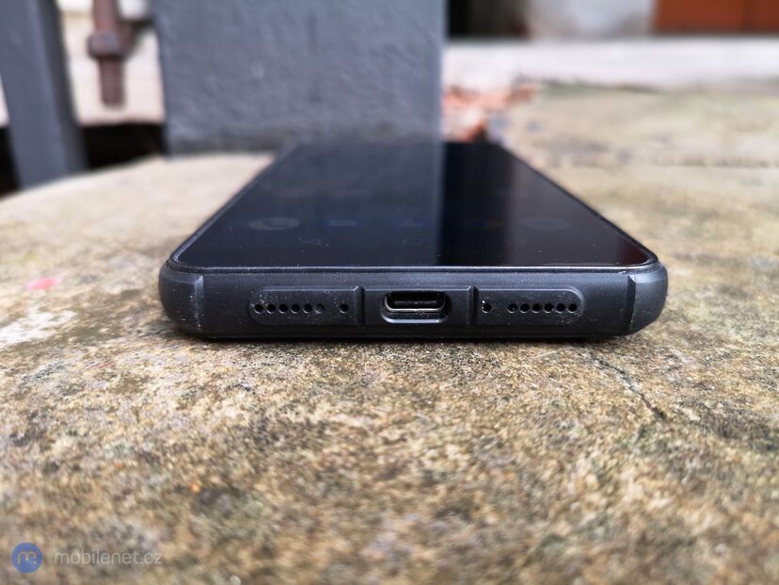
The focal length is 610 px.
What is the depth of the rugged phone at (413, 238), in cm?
15.9
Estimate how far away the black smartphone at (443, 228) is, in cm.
15.9
